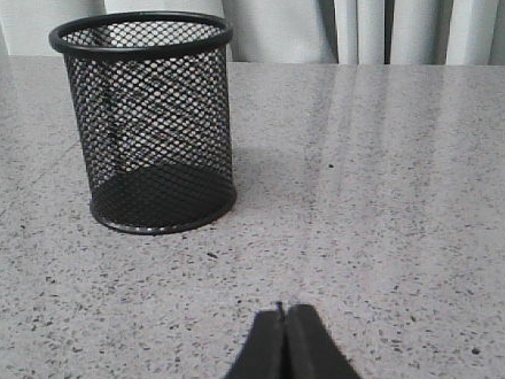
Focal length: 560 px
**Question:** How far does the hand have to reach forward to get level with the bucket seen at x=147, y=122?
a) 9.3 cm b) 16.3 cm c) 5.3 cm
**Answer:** b

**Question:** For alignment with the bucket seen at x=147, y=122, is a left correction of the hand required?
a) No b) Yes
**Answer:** b

